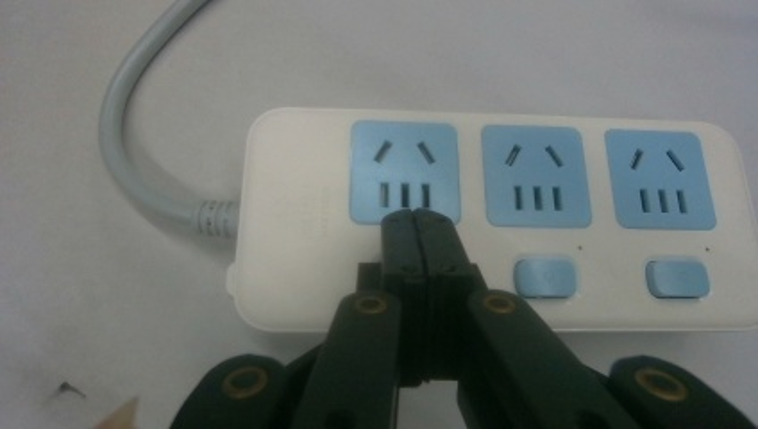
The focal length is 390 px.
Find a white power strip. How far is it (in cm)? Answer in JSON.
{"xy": [597, 206], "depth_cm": 12.1}
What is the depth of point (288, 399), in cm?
5.7
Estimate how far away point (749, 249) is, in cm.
12.1
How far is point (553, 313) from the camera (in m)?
0.113
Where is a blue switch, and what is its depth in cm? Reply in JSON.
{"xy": [678, 276], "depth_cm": 11.6}
